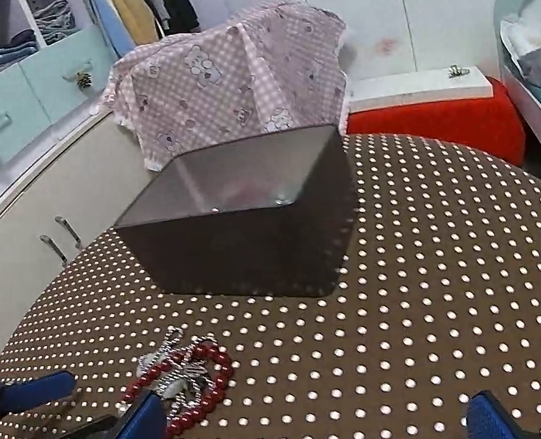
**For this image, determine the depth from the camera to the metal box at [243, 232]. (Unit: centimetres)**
20.3 centimeters

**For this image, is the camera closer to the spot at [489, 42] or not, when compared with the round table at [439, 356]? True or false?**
false

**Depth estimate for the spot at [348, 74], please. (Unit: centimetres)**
158.1 centimeters

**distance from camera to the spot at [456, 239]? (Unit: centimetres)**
21.3 centimeters

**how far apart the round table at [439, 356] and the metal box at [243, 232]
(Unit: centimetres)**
11.9 centimeters

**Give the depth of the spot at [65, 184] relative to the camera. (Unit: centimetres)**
89.2 centimeters

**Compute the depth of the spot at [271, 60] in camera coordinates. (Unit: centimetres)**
96.4 centimeters

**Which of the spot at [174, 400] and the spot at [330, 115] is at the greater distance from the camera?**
the spot at [330, 115]

